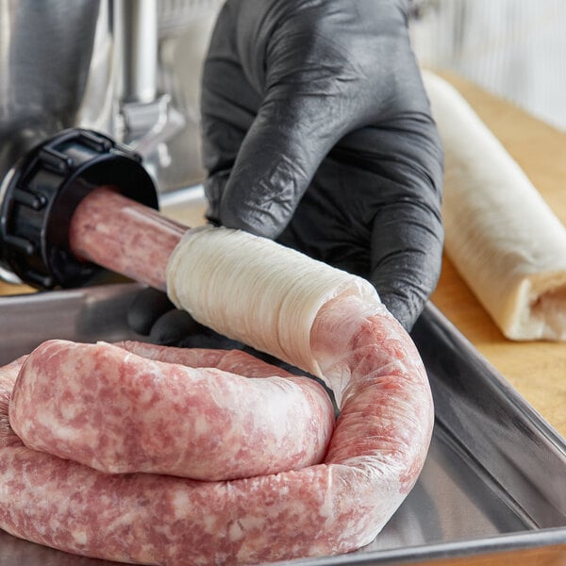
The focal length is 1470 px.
Query: Range to the raw sausage link @ <168, 411> (cm)? Roughly is fine.
Result: Approximately 54 centimeters.
Query: Range to the sausage stuffing tube @ <124, 236> (cm)? Roughly is fine.
Result: Approximately 73 centimeters.
Query: Range to the point at <105, 102> (cm)? Roughly is fine.
Result: Approximately 83 centimeters.
